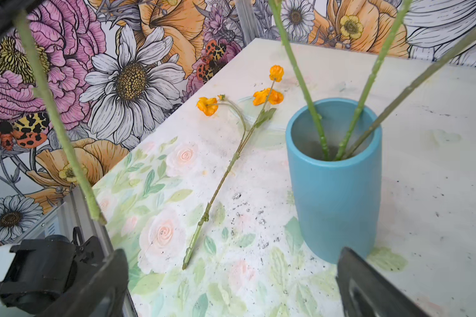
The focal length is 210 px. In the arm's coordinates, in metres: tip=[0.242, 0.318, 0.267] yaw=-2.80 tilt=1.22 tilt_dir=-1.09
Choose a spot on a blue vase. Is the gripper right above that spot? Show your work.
Blue vase: at (337, 187)
Where the gripper would land: (299, 312)
Offset right in the picture: about 0.064 m
Offset up in the picture: about 0.058 m
Picture right, in the arm's axes = (cos(yaw), sin(yaw)) = (cos(-2.80), sin(-2.80)) = (-0.942, -0.335)
Picture up, in the arm's axes = (-sin(yaw), cos(yaw)) = (0.335, -0.942)
Move = offset right * picture right + offset up * picture up = 0.064 * (-0.942, -0.335) + 0.058 * (0.335, -0.942) = (-0.041, -0.076) m
Target = tip + move = (0.242, 0.318) + (-0.041, -0.076) = (0.201, 0.242) m
Distance to move = sqrt((-0.041)^2 + (-0.076)^2) = 0.086 m
Lined up (within 0.02 m)? 0.086 >= 0.02, so no
